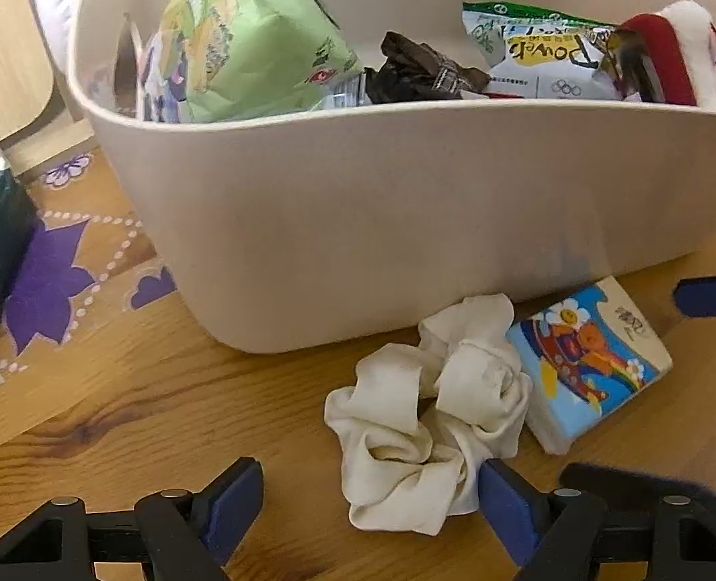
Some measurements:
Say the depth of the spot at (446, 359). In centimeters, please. 15.7 centimetres.
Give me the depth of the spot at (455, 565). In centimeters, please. 14.6 centimetres.
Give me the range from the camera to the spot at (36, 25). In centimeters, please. 17.6 centimetres.
